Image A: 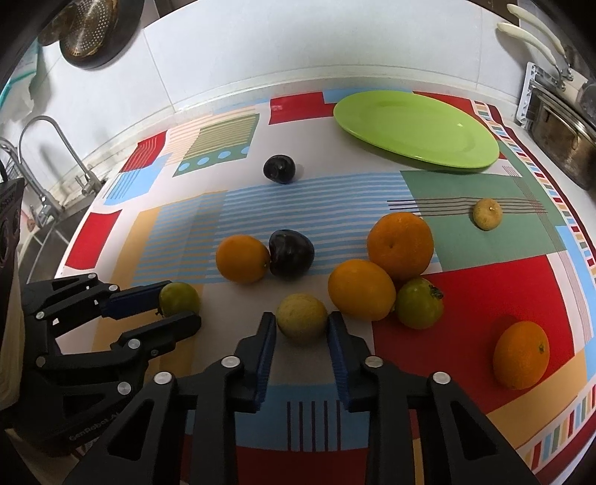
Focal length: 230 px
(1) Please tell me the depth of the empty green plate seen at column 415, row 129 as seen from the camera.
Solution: 23.0 centimetres
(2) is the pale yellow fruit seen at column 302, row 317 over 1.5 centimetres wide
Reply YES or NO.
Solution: YES
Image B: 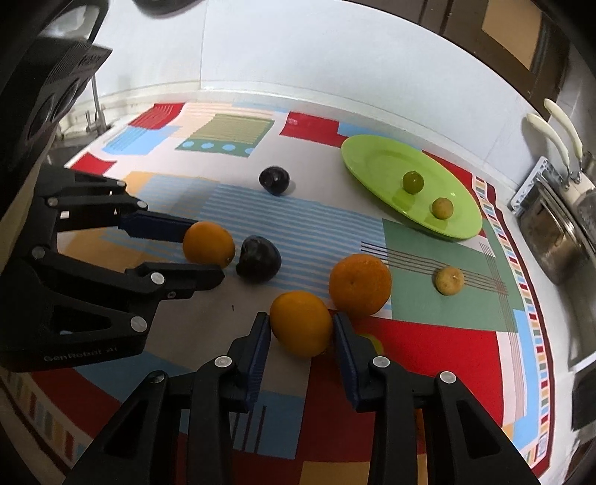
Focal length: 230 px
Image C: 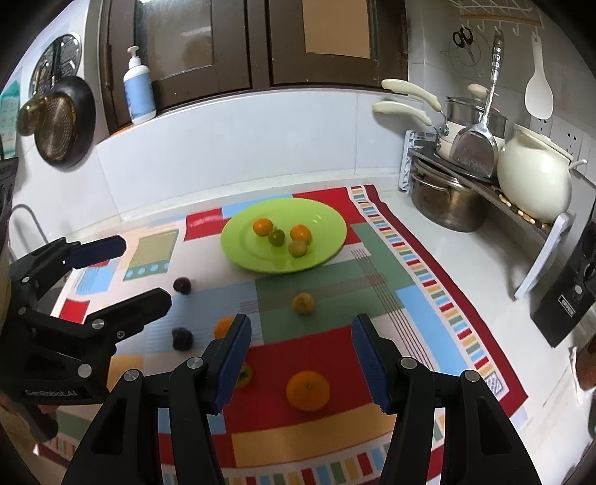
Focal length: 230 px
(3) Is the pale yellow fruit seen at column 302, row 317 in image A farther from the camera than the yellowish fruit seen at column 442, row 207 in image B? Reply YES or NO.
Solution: NO
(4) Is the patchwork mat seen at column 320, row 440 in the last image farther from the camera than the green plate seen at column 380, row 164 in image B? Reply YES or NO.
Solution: NO
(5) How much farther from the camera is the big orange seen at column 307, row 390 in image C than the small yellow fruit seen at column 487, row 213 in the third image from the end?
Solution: 5.0 centimetres
